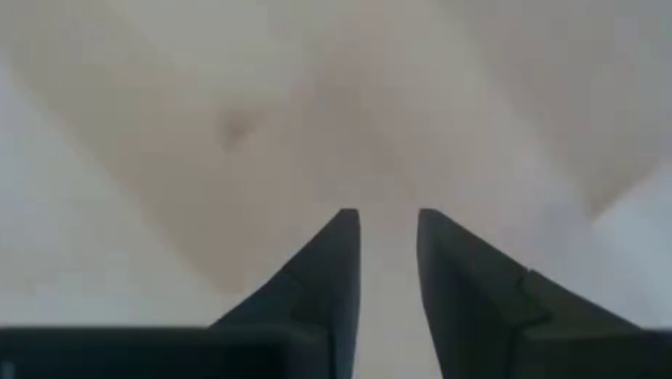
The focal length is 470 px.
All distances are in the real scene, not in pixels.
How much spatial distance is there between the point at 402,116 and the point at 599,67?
0.254 feet

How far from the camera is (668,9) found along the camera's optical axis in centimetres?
17.0

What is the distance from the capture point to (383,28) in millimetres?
171

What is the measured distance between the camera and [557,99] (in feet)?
0.584

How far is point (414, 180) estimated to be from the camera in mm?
185

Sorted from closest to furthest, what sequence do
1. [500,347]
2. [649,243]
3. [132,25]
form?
[500,347] < [132,25] < [649,243]

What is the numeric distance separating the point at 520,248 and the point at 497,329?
139 millimetres

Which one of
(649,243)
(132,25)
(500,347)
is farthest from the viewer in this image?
(649,243)

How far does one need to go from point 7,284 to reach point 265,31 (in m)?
0.148

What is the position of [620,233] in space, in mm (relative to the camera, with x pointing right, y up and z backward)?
(116, -18, -191)

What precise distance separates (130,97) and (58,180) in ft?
0.146

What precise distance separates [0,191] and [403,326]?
0.172 metres

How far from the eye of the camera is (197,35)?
0.171 m

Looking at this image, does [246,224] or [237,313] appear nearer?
[237,313]

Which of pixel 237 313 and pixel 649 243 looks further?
pixel 649 243

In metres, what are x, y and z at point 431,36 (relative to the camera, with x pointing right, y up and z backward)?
(0.036, 0.057, -0.172)

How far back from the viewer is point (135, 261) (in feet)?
0.629

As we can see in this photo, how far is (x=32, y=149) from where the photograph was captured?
180 mm

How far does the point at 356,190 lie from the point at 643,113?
11.6cm

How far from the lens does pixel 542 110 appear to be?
0.587ft

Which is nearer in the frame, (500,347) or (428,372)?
(500,347)

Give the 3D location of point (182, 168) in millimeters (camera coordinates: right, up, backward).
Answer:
(-60, 8, -183)

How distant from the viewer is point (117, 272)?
19.3cm
